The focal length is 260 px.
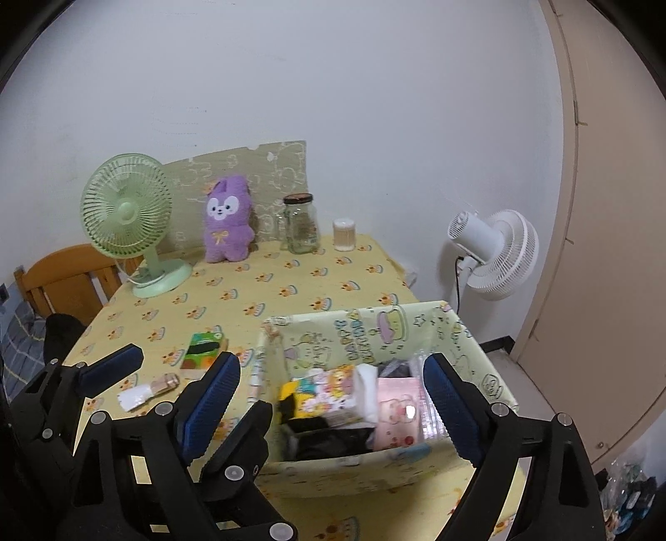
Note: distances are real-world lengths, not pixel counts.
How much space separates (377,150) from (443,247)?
0.397 meters

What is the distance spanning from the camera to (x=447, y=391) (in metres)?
0.086

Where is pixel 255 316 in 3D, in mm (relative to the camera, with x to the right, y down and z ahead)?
(-127, 50, 417)

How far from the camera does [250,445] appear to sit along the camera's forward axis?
0.268 feet

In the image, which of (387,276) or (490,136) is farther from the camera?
(490,136)

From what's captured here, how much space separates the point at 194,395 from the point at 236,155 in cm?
67.5

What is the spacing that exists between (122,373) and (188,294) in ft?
1.337

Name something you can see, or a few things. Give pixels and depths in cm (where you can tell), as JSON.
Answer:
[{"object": "green-orange tissue pack", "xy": [204, 350], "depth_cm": 31.4}, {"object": "white floor fan", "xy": [495, 254], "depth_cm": 61.8}, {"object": "pink pack", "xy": [396, 412], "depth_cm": 20.5}, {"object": "purple plush", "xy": [228, 225], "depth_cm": 58.0}, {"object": "yellow cartoon-print fabric box", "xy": [366, 333], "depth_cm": 26.3}, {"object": "glass jar", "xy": [301, 225]}]

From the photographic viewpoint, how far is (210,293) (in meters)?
0.488

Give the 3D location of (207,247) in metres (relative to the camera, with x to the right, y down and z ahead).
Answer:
(-0.316, -0.100, 0.599)

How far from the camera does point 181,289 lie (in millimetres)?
510

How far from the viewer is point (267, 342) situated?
225 millimetres

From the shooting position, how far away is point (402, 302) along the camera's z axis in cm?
43.5

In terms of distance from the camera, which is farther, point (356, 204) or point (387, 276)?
point (356, 204)

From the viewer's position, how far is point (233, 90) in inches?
19.31

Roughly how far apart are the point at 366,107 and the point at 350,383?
68.1 centimetres

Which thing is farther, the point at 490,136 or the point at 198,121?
the point at 490,136

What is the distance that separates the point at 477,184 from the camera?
716 millimetres
